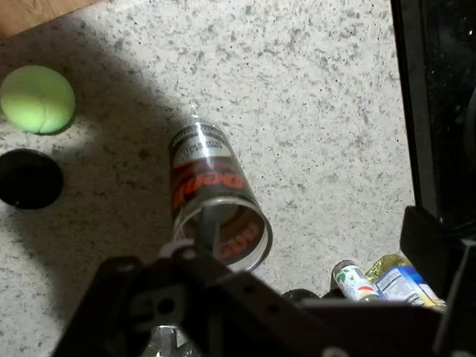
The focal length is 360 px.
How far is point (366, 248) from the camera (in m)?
0.626
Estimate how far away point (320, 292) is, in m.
0.651
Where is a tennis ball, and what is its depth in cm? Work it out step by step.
Pixel: (37, 99)
Opposite edges: (27, 131), (46, 67)
Span in the image = √((46 − 27)² + (131 − 67)²) = 67 px
Real span ≈ 6.5 cm
Depth = focal length × real span ÷ span in the image = 360 × 6.5 ÷ 67 = 34.9 cm
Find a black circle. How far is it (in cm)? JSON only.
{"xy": [26, 175], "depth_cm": 42.9}
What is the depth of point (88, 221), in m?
0.482
